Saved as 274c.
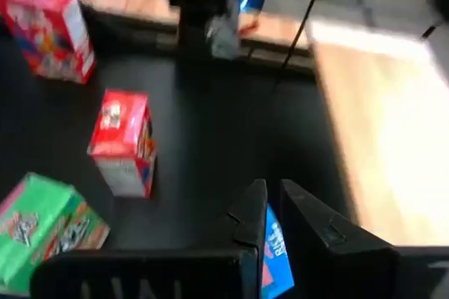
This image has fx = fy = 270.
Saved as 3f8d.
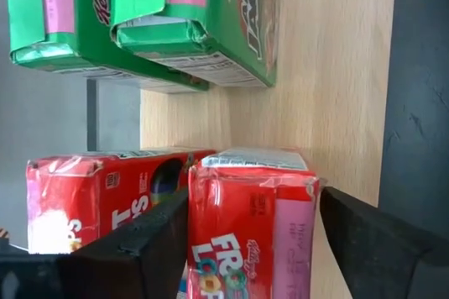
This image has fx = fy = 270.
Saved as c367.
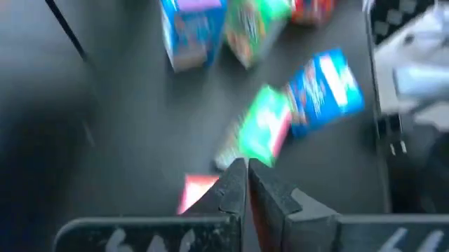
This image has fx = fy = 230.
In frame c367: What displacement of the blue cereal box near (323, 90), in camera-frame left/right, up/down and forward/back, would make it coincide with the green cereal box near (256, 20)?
left 82 mm, up 106 mm, forward 35 mm
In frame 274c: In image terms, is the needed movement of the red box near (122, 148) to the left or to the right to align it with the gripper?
right
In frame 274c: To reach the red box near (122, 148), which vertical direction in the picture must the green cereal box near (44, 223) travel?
up
